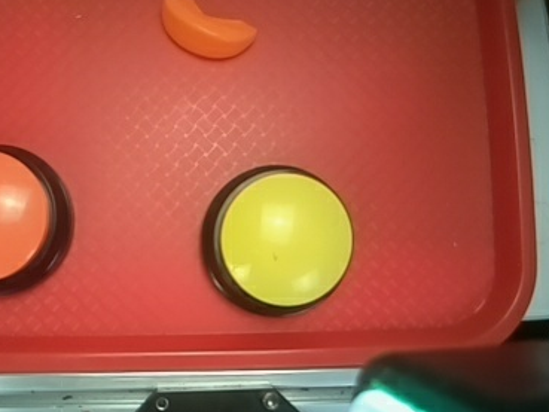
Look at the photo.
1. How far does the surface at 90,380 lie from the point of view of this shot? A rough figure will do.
approx. 0.25 m
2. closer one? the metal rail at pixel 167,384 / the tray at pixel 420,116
the metal rail
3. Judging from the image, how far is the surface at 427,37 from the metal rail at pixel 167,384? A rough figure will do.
approx. 0.27 m
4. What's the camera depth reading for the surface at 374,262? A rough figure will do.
approx. 0.31 m
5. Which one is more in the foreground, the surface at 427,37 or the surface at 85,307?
the surface at 85,307
